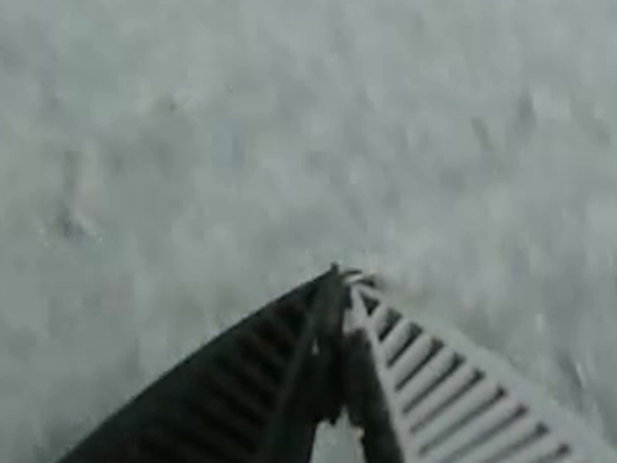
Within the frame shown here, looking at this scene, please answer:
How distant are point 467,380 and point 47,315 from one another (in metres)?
0.18

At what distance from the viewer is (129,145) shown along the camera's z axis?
31.1cm

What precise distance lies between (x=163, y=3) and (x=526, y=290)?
0.676 ft

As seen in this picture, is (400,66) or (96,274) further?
(400,66)

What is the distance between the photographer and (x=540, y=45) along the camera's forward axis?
302 millimetres

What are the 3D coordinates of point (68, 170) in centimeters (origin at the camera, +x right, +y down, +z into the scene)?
(-7.8, -2.0, 30.8)

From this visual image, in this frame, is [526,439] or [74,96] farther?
[74,96]

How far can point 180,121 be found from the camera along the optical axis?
1.029 feet

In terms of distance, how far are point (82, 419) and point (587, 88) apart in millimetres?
175

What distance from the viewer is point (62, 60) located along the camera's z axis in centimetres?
35.5

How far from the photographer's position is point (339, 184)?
0.28 m

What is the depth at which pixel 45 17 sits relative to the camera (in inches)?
14.92

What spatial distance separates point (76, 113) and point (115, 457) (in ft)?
0.82

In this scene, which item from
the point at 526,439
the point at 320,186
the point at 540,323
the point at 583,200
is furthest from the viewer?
the point at 320,186

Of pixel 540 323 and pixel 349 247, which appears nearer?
pixel 540 323

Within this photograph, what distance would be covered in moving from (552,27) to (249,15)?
4.58 inches

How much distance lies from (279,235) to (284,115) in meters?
0.05

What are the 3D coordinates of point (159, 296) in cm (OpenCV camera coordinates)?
(-4.1, 1.8, 26.2)

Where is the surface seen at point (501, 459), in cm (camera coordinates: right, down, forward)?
(1.9, 2.2, 9.2)

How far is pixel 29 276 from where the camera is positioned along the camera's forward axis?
10.97 inches

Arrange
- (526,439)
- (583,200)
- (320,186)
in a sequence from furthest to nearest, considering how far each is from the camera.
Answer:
(320,186) > (583,200) > (526,439)

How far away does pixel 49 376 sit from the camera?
25.1 cm

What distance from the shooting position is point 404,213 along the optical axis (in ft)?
0.86
